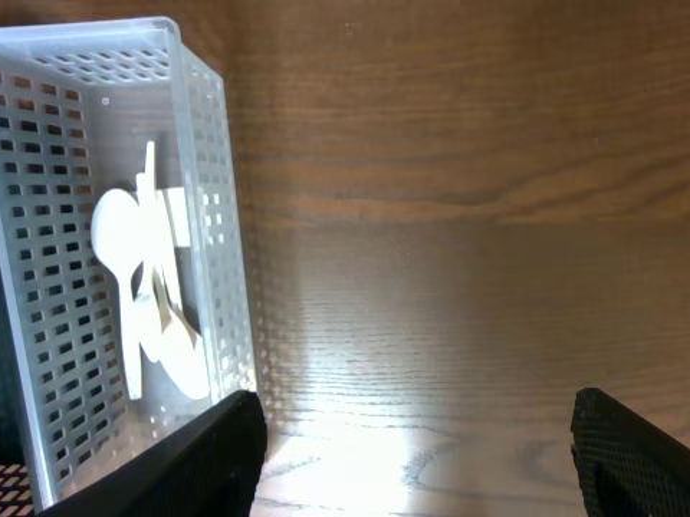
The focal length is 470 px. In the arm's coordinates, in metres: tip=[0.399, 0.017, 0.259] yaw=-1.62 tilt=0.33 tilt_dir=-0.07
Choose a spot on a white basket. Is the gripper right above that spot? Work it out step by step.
White basket: pixel (40, 216)
Spot straight below the gripper: (409, 266)
Gap right in the image: about -0.241 m
Gap up in the image: about 0.038 m
Image right, in the arm's axes = (cos(yaw), sin(yaw)) = (cos(-1.62), sin(-1.62)) = (-0.049, -0.999)
Image up, in the arm's axes = (-sin(yaw), cos(yaw)) = (0.999, -0.049)
Move = gap right * image right + gap up * image up = -0.241 * (-0.049, -0.999) + 0.038 * (0.999, -0.049) = (0.050, 0.239) m
Target = tip + move = (0.399, 0.017) + (0.050, 0.239) = (0.449, 0.256) m
Length of the move = sqrt(0.050^2 + 0.239^2) = 0.244 m
Lined up (within 0.02 m)? 0.244 >= 0.02, so no
